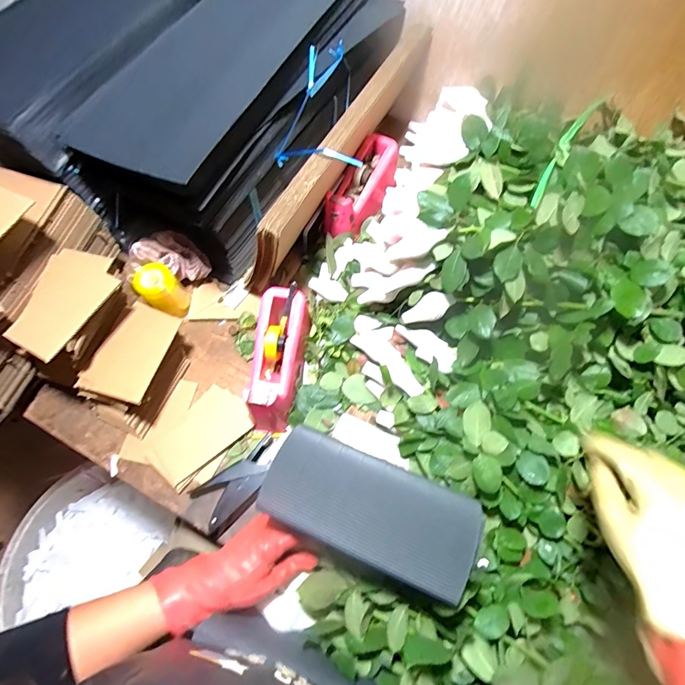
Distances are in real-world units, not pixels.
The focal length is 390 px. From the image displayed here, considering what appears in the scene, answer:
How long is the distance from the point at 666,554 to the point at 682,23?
723 mm

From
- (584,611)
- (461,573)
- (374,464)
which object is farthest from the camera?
(584,611)

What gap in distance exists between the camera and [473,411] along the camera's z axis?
51.5 centimetres

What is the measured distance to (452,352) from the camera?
60.8 centimetres

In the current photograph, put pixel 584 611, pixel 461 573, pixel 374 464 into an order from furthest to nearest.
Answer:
pixel 584 611 → pixel 374 464 → pixel 461 573

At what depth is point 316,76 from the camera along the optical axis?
0.618 meters

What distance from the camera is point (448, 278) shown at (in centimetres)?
55.2

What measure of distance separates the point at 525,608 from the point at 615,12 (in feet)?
2.771

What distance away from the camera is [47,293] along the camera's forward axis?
0.564 m

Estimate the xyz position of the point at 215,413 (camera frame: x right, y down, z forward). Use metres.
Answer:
(-0.207, 0.116, 0.638)

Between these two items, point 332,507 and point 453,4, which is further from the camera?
point 453,4

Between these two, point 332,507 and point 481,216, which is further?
point 481,216

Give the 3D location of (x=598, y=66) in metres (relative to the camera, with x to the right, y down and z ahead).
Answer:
(0.429, -0.463, 0.655)

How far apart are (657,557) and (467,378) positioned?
311 mm

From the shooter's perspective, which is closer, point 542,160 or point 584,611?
point 584,611

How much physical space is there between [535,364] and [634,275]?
0.172m

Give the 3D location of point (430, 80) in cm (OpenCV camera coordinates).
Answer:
(18.0, -53.5, 79.8)

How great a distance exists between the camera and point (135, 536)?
3.269ft

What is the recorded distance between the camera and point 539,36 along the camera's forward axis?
0.668 meters

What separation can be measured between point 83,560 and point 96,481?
7.76 inches

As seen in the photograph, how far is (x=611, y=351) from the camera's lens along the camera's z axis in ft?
1.841

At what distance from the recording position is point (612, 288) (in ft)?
1.657

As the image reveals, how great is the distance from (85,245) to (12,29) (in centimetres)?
41.4
